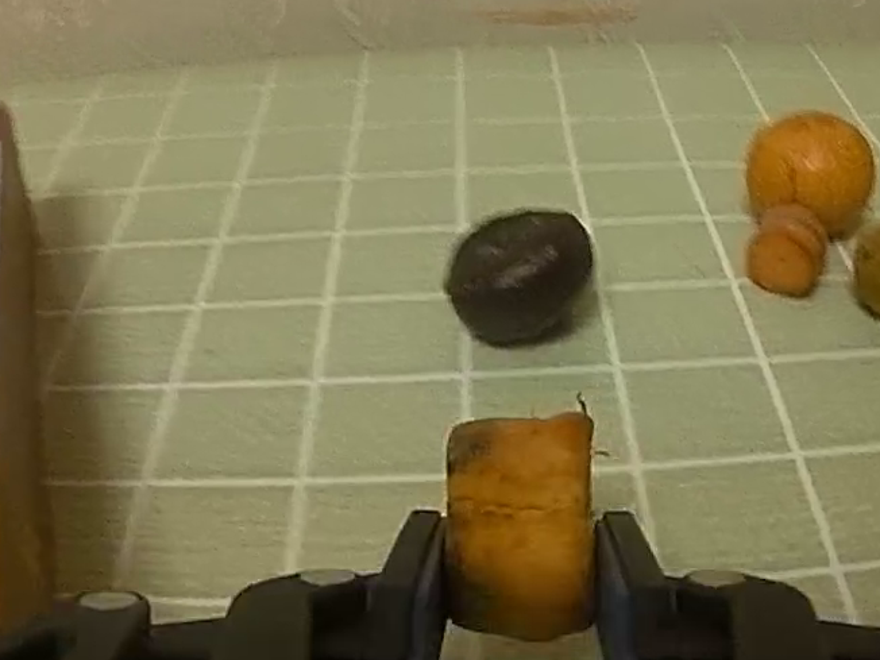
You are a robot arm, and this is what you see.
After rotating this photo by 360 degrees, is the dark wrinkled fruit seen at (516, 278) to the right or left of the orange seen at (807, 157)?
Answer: Left
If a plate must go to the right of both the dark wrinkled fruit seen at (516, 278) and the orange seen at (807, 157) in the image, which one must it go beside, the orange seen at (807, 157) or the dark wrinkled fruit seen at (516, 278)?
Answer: The orange
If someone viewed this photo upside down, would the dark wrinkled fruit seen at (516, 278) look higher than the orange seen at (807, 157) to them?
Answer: Yes
